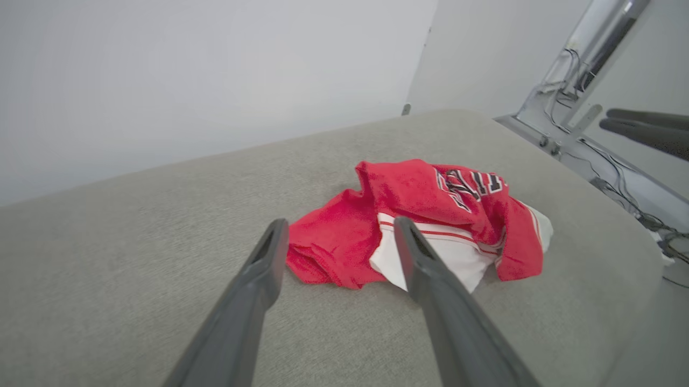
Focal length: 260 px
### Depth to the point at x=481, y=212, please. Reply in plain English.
Maybe 295 mm.

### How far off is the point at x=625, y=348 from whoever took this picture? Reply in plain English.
It's roughly 286 mm from the lens.

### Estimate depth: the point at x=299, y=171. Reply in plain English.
Around 390 mm.

